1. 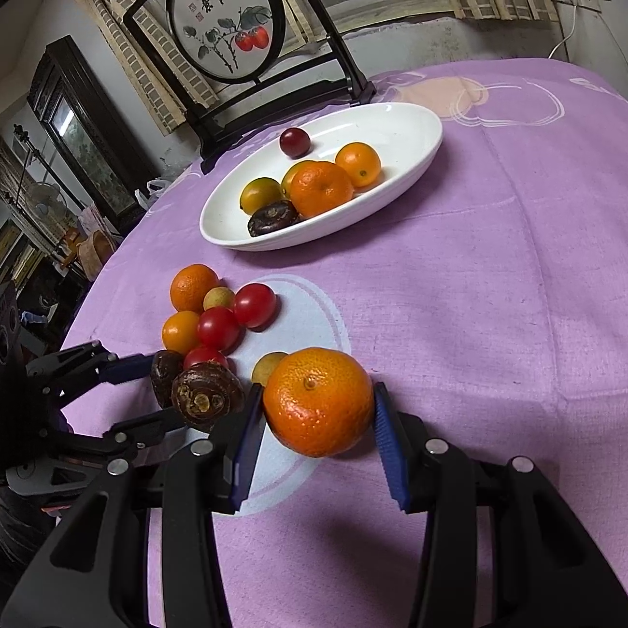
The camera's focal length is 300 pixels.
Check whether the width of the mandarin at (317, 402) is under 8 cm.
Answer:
Yes.
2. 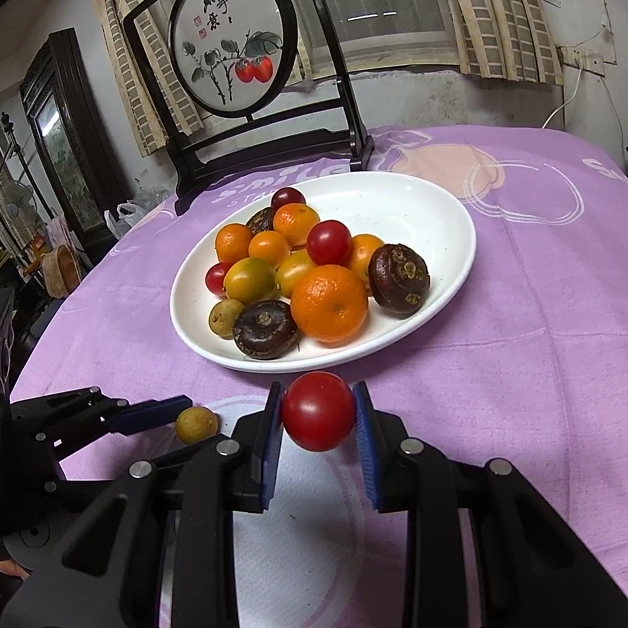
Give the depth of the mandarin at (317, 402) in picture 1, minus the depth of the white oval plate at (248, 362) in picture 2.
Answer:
-5.4 cm.
